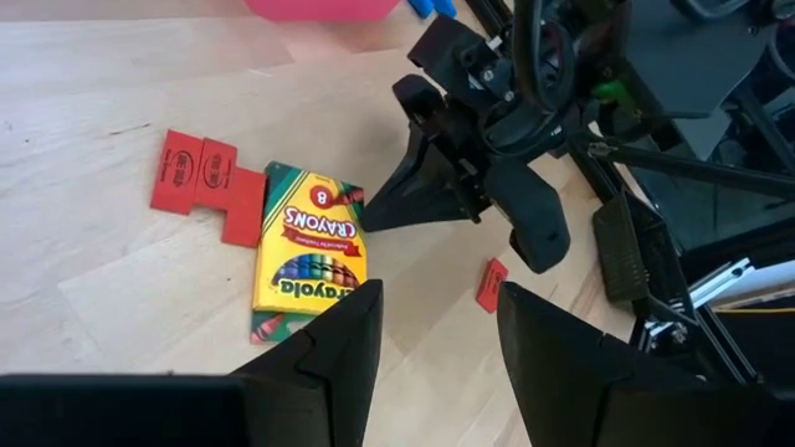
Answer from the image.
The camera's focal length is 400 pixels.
What lateral offset separates the small red block @ [495, 271] from the gripper's fingertips? Use centimeters. Answer in a sentence.

Measured left/right from the fingertips, the small red block @ [495, 271] sits 7.3cm right.

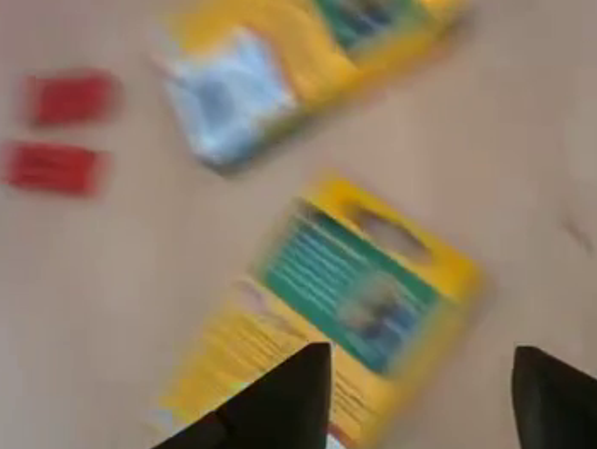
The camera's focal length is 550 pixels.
What lateral offset separates the small red block @ [46, 166] from the gripper's fingertips? Use centimeters. Answer in a sentence.

Measured left/right from the fingertips, the small red block @ [46, 166] sits 15.6cm left.

